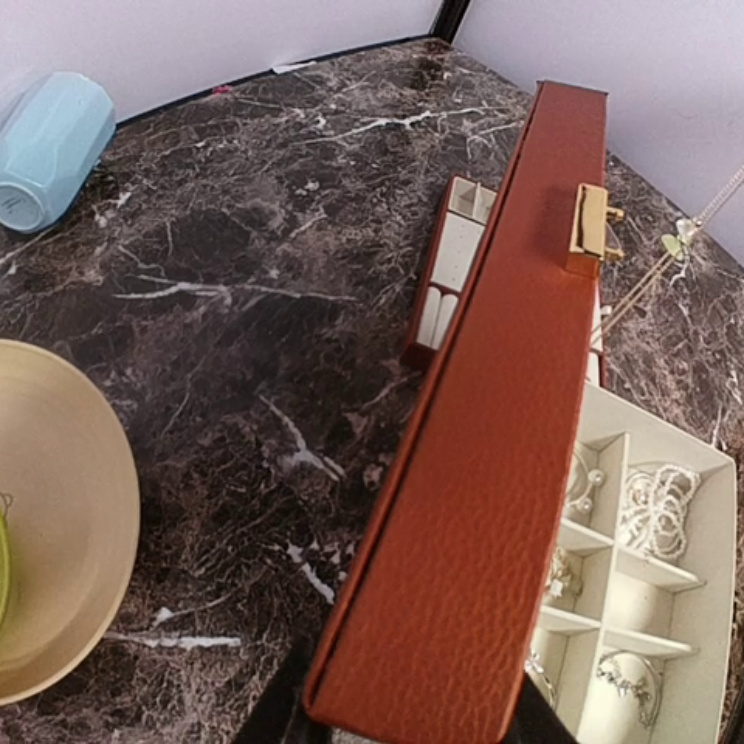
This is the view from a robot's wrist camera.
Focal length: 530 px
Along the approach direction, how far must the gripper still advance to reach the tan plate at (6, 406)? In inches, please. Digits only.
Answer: 6.2
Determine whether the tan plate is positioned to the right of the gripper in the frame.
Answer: no
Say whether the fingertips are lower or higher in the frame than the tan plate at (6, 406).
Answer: lower
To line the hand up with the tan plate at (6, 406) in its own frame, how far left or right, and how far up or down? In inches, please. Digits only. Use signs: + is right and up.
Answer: [-8.7, -1.2]
